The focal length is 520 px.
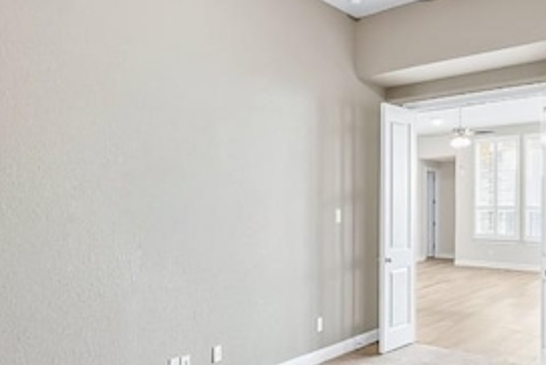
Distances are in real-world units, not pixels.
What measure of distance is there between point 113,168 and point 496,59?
3.33 metres

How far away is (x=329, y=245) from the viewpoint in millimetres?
4666

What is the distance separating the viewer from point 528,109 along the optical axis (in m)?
9.44

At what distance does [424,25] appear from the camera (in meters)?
4.69

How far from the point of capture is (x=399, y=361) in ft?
15.0

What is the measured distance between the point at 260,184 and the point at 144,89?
4.04 feet

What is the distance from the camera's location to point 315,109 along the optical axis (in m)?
4.59

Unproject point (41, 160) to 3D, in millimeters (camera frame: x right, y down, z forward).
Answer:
(-1208, -109, 2592)

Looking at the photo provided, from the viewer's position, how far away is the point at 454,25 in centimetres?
452

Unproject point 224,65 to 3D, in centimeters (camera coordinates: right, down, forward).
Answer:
(-36, -82, 373)

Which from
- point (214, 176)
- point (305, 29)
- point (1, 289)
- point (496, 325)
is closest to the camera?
point (1, 289)

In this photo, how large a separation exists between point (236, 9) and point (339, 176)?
5.84 ft

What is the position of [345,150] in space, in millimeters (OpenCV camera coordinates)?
(645, -281, 4922)

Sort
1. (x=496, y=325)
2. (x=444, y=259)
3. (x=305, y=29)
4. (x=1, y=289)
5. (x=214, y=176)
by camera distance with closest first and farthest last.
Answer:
(x=1, y=289) < (x=214, y=176) < (x=305, y=29) < (x=496, y=325) < (x=444, y=259)

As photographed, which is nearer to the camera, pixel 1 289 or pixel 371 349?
pixel 1 289

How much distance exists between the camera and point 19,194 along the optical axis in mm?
2491

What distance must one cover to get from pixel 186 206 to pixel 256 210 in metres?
0.72

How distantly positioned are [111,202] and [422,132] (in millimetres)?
10391

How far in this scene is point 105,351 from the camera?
2.83 meters

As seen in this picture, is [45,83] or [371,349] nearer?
[45,83]

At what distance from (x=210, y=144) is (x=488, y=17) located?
246cm

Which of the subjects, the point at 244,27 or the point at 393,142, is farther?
the point at 393,142

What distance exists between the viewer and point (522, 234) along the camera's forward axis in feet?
36.1
